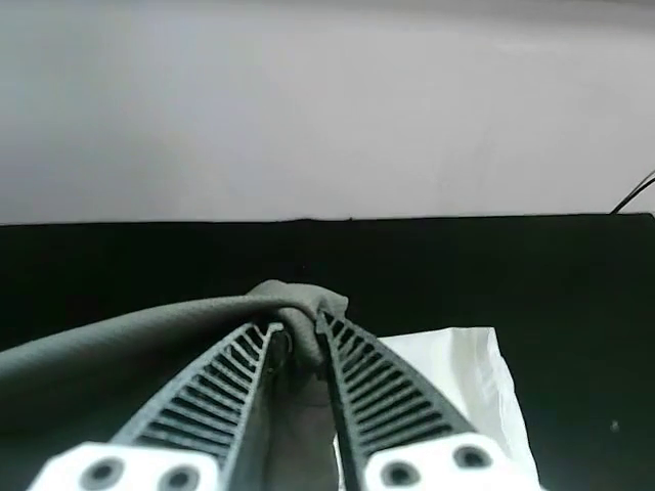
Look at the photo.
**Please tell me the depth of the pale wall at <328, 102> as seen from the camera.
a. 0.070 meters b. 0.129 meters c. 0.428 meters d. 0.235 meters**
c

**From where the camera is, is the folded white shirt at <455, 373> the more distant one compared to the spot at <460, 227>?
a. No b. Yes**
a

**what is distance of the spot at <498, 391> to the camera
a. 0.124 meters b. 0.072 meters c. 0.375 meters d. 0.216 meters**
c

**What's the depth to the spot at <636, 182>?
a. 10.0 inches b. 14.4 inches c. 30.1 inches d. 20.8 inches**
d

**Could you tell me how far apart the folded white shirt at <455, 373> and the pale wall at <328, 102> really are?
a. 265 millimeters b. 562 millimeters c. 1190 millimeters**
a

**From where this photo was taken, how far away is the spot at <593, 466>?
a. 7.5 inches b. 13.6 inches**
b

